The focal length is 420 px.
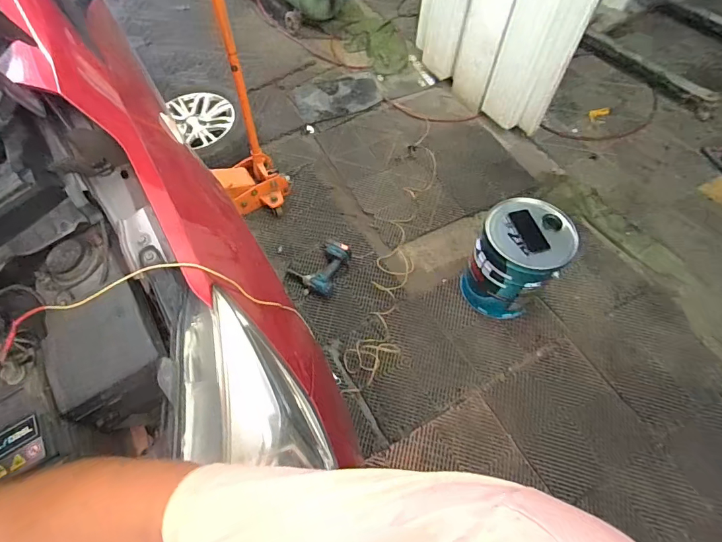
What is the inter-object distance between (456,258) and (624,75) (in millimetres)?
1505

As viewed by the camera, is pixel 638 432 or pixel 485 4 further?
pixel 485 4

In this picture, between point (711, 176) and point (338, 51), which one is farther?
point (338, 51)

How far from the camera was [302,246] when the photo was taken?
180.5 centimetres

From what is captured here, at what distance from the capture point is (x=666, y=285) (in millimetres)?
1711

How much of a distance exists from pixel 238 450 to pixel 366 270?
4.324 ft

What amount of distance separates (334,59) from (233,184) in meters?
1.225

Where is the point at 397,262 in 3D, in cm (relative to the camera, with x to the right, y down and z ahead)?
(14.9, -3.4, 178.3)

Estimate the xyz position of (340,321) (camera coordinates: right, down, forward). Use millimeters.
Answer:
(-87, 201, 1653)

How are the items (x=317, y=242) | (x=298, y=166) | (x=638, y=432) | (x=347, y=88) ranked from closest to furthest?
(x=638, y=432)
(x=317, y=242)
(x=298, y=166)
(x=347, y=88)

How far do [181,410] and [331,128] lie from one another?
6.612ft

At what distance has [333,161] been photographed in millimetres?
2148

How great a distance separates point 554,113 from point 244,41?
1.782 metres

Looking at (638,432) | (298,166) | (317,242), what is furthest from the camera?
(298,166)

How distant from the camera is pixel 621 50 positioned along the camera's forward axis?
7.805ft

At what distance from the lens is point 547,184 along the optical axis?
1.993 metres

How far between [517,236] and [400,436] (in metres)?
0.770

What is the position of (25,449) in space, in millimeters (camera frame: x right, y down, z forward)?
(-403, 215, 466)

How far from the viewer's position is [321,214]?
1.905 metres

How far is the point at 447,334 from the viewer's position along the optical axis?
1.648 m

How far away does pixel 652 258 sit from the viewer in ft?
5.654

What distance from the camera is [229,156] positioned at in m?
1.850

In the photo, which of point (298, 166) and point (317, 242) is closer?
point (317, 242)
